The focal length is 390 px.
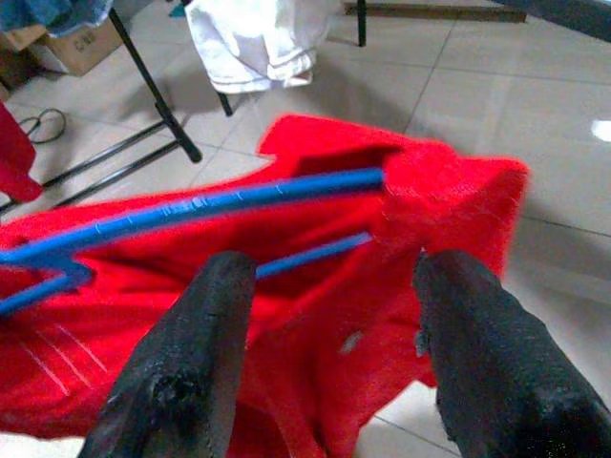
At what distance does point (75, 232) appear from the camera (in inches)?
4.15

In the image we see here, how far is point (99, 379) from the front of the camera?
14.9 cm

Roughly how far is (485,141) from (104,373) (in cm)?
106.2

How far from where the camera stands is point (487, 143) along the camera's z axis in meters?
1.01

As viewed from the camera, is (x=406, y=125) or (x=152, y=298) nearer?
(x=152, y=298)

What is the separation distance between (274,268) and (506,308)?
0.08 metres

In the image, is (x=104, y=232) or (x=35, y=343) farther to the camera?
(x=35, y=343)

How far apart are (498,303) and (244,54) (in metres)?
0.41

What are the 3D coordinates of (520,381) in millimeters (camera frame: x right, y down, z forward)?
(32, 23, 58)

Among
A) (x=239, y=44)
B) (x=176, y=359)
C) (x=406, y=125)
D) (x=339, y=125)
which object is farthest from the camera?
(x=406, y=125)

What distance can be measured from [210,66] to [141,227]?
0.39 metres

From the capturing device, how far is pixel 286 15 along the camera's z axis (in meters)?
0.33

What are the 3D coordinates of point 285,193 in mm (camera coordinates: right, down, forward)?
(-5, -9, 99)

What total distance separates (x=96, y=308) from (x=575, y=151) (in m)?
1.12

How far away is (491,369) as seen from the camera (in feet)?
0.20

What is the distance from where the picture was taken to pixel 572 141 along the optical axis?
96.2 cm

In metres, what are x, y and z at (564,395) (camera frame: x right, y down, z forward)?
(0.037, 0.024, 0.055)

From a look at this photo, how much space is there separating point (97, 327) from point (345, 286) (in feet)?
0.32

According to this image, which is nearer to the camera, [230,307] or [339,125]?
[230,307]

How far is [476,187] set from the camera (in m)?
0.09

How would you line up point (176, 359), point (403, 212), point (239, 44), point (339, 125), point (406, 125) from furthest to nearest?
point (406, 125), point (239, 44), point (339, 125), point (403, 212), point (176, 359)

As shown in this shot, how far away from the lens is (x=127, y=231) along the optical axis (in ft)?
0.33

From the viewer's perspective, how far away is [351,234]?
13.1 centimetres
